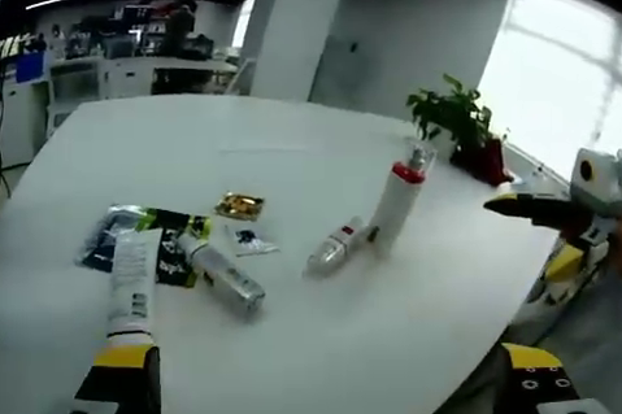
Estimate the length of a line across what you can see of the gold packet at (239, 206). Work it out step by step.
True size ≈ 6.6 cm
Endpoints: (218, 202), (262, 211)
Apparent size = √((262 − 218)² + (211 − 202)²) = 45 px
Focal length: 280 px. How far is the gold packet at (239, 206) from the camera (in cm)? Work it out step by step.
Depth = focal length × true size / apparent size = 280 × 6.6 / 45 = 41.1 cm
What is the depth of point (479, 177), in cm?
103.4
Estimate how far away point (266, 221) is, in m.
0.38
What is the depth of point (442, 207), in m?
0.61
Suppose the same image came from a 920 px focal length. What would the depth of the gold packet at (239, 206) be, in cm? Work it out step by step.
Depth = focal length × true size / apparent size = 920 × 6.6 / 45 = 134.9 cm
